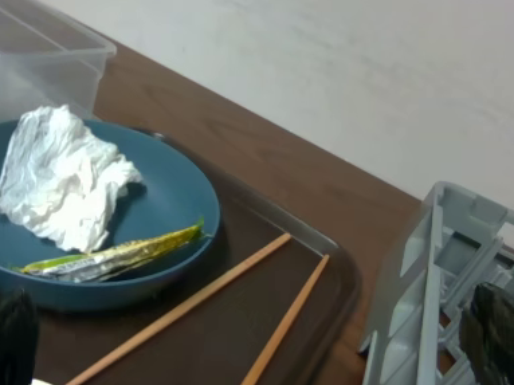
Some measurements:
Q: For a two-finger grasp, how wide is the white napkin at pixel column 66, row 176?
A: 0.101 m
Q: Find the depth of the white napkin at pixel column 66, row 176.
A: 0.353 m
